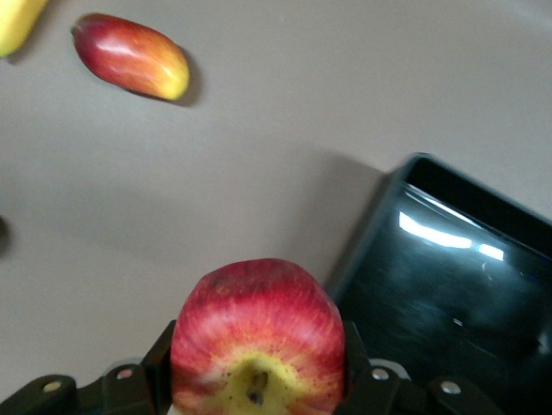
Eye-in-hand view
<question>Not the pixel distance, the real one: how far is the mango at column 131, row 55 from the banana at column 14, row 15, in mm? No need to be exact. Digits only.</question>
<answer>144</answer>
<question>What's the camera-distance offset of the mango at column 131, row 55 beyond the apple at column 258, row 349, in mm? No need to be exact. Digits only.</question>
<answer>232</answer>
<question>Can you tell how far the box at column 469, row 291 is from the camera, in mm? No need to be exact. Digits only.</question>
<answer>401</answer>
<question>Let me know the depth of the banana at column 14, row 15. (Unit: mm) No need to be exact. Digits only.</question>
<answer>380</answer>
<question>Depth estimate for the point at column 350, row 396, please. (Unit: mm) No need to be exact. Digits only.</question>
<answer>96</answer>
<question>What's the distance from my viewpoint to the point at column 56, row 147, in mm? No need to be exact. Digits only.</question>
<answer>420</answer>
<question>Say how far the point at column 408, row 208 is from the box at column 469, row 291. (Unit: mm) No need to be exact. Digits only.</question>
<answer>117</answer>
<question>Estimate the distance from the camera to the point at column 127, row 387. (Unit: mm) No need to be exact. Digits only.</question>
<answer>106</answer>
